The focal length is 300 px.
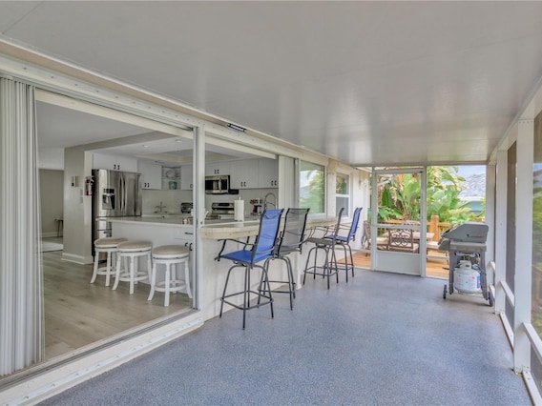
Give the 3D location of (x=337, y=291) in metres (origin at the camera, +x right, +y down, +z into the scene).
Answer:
(1.00, 1.33, 4.48)

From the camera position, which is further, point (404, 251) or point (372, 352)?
point (404, 251)

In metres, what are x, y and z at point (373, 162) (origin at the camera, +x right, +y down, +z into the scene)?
(2.03, -0.80, 5.87)

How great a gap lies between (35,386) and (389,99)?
10.1ft

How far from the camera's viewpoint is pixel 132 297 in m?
3.71

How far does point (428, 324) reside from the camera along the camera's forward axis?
10.6ft

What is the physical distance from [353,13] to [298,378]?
2.30 m

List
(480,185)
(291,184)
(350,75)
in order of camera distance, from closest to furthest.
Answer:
(350,75) → (291,184) → (480,185)

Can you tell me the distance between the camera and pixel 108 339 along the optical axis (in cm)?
244

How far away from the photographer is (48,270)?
16.7ft

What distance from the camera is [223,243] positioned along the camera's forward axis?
343 centimetres

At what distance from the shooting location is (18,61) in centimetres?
187

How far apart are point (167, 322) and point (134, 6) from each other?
254 centimetres

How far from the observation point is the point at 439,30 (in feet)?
4.21

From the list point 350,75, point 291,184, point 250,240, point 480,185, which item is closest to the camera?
point 350,75

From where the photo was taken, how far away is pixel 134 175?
644 cm

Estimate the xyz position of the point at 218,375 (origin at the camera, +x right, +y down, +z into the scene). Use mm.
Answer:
(-397, 1298, 2228)

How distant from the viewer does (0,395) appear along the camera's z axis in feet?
5.68

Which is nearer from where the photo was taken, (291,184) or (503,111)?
(503,111)

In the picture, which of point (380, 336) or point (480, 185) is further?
point (480, 185)

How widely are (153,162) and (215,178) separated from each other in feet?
5.22

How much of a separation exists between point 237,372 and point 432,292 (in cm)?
349

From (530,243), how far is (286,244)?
2.50 metres
